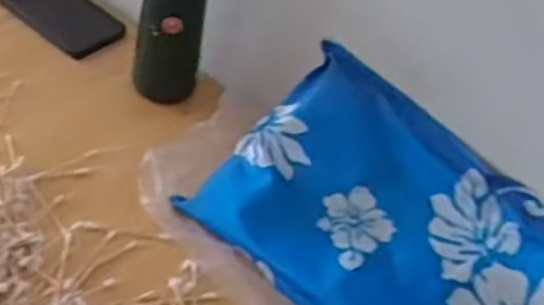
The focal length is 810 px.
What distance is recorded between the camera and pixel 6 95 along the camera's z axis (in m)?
0.706

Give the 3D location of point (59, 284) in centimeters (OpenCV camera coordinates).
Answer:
(-15.5, 9.7, 58.6)

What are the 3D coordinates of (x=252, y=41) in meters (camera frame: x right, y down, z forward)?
(-0.017, -0.100, 0.729)

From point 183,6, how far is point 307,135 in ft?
0.506

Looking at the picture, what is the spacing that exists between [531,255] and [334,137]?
0.161 metres

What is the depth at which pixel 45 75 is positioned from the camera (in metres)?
0.733

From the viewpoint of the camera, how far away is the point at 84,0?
810mm

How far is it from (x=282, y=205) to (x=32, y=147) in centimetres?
21.8

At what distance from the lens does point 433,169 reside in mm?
642

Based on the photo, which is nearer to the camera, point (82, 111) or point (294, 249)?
point (294, 249)

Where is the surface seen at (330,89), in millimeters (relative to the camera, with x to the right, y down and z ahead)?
(46, -51, 668)

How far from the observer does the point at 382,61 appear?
65.4cm

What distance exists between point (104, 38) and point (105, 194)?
196 millimetres

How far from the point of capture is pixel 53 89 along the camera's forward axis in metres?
0.725

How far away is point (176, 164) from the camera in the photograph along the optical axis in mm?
683

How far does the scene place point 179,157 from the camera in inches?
27.07

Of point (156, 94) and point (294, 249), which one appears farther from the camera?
point (156, 94)

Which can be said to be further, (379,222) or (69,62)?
(69,62)

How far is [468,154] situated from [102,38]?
361mm

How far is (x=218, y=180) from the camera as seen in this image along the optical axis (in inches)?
26.07

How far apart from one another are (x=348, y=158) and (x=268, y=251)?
0.329ft
